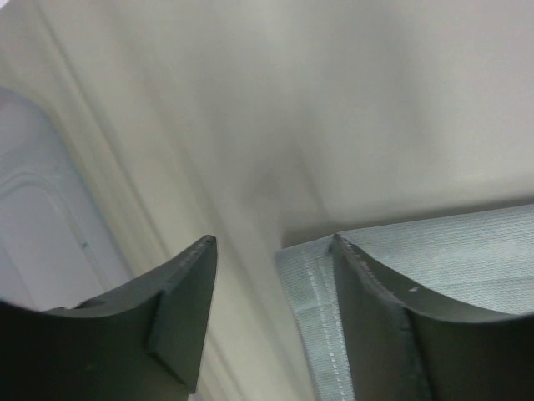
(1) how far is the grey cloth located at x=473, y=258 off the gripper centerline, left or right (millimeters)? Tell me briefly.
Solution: Maybe 88 mm to the right.
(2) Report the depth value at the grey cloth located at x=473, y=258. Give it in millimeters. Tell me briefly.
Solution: Roughly 142 mm.
